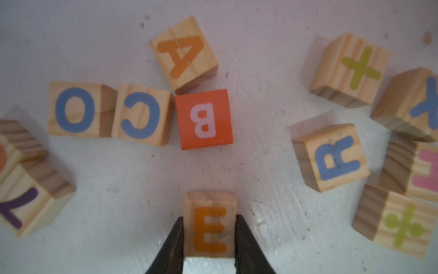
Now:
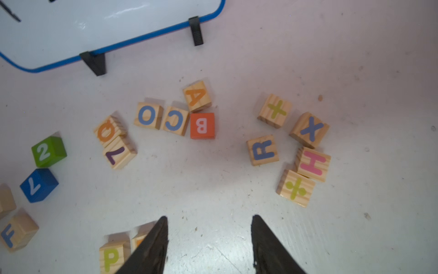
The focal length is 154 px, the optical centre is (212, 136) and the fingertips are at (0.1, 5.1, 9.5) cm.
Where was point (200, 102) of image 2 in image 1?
[195, 68]
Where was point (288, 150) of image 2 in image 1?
[371, 149]
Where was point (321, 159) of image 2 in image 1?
out of view
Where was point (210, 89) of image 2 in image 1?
[211, 37]
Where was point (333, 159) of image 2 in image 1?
out of view
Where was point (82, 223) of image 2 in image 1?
out of view
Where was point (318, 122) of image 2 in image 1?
out of view
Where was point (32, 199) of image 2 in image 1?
out of view
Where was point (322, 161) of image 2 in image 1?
out of view
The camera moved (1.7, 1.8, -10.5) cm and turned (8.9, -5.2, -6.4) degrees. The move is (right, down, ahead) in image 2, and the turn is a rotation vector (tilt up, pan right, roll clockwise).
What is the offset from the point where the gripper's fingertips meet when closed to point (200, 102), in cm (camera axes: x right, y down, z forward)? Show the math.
Match in image 1: (195, 68)
Lens distortion: small
Corrected for the turn = (195, 68) rotated by (-8.9, 5.2, 6.4) degrees = (216, 95)
Disparity in x = 216 - 200 = 16 px
Pixels from centre = 216 - 212 = 4 px
Depth = (focal length * move right - pixels from centre * move ahead) / disparity = (154 * 1.7 - 4 * (-10.5)) / 16 = (261.8 - (-42)) / 16 = 303.8 / 16 = 19.0 cm
Right of the camera ~ -1.5 cm
Down from the camera ~ -4.0 cm
From the fingertips = (right, down, depth) - fingertips = (-1.5, -4.0, 19.0) - (0.1, 5.1, 9.5) = (-1.6, -9.1, 9.5) cm
If I closed now, would that point be between the fingertips? no
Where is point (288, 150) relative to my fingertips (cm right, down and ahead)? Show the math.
Match in image 1: (371, 149)
Lens distortion: small
Corrected for the turn = (371, 149) rotated by (-8.9, 5.2, 6.4) degrees = (406, 198)
Disparity in x = 406 - 288 = 118 px
Pixels from centre = 406 - 212 = 194 px
Depth = (focal length * move right - pixels from centre * move ahead) / disparity = (154 * 1.7 - 194 * (-10.5)) / 118 = (261.8 - (-2037)) / 118 = 2298.8 / 118 = 19.5 cm
Right of the camera = (x - centre x) * depth / focal length = (288 - 212) * 19.5 / 154 = 9.6 cm
Down from the camera = (y - centre y) * depth / focal length = (150 - 136) * 19.5 / 154 = 1.8 cm
From the fingertips = (right, down, depth) - fingertips = (9.6, 1.8, 19.5) - (0.1, 5.1, 9.5) = (9.5, -3.3, 10.0) cm
If I closed now, would that point be between the fingertips? no
